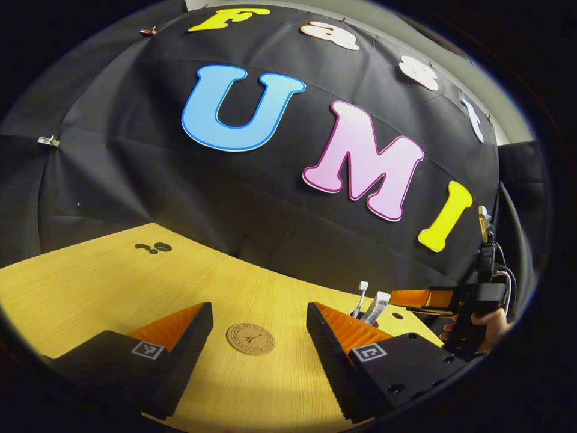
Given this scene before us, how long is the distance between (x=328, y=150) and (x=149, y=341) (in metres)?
0.538

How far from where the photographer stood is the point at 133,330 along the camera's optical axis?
0.493 feet

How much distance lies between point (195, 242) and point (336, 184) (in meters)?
0.470

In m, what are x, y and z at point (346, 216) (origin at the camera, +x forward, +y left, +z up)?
(0.545, -0.170, 0.002)

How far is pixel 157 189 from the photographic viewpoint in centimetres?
48.3

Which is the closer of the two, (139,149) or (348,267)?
(139,149)

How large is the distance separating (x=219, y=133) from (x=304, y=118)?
23.2cm

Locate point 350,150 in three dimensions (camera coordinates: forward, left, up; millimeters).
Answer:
(489, -177, 206)

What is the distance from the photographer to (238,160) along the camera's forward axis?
0.476 meters

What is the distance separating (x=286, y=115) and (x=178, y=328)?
21.03 inches

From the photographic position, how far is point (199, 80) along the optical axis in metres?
0.381

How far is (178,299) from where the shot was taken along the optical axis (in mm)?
273

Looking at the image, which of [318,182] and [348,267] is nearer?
[318,182]

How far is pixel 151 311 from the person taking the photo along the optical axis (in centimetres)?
21.0

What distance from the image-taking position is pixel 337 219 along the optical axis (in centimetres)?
54.7

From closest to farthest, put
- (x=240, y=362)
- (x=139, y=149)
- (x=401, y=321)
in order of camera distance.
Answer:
(x=240, y=362), (x=139, y=149), (x=401, y=321)

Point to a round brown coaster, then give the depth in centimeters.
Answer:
(250, 338), 25.4 centimeters

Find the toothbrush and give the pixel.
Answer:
(363, 289)

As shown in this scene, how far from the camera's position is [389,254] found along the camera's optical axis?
0.590 m
